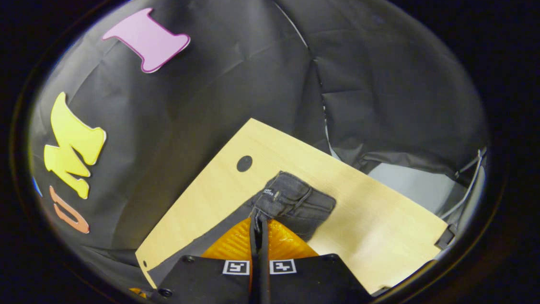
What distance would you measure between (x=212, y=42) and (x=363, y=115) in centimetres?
78.8

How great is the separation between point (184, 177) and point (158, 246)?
389mm

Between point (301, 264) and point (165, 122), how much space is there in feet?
1.57

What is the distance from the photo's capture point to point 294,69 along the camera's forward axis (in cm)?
52.9

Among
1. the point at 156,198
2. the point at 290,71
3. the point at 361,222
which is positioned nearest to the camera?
the point at 361,222

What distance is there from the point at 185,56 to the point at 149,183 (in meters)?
0.48

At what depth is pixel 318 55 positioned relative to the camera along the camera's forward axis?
0.51 metres

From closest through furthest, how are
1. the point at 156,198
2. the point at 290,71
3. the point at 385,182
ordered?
the point at 156,198 → the point at 290,71 → the point at 385,182

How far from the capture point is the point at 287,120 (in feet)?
2.10

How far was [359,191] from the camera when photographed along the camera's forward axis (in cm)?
24.2

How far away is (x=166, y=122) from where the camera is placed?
1.227 feet

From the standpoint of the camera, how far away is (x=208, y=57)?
0.36 metres

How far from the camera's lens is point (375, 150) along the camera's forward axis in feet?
2.86

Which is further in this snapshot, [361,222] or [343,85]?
[343,85]

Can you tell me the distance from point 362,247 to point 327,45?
28.33 inches

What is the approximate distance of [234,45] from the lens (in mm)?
384

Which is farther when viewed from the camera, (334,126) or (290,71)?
(334,126)

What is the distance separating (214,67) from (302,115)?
0.44 meters

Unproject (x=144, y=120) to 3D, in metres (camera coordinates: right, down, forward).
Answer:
(-0.350, -0.106, 0.319)

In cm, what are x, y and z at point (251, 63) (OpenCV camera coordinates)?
(-5.6, -35.3, 45.2)

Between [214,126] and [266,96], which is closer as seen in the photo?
[214,126]

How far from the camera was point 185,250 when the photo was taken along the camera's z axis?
32.5 cm

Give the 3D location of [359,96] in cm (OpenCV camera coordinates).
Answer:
(43.8, -30.3, 61.2)
